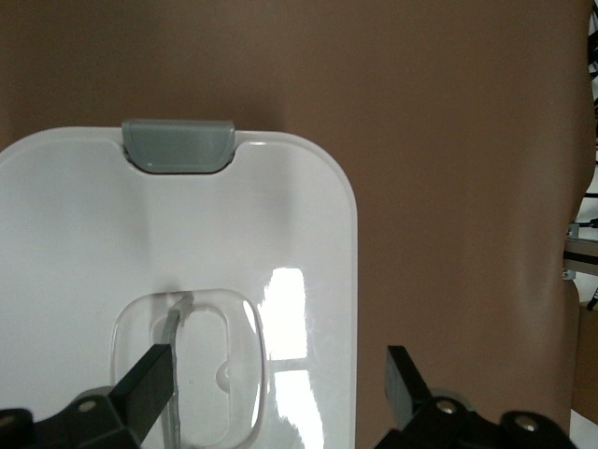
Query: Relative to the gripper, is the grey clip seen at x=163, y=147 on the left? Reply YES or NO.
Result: YES
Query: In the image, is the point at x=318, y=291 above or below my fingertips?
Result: above
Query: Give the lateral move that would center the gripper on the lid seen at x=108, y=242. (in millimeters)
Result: left: 107 mm
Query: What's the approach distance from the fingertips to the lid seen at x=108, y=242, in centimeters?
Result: 5.9 cm
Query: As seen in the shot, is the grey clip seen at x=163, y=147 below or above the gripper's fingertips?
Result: above
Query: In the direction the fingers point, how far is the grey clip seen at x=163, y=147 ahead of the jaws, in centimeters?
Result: 5.7 cm
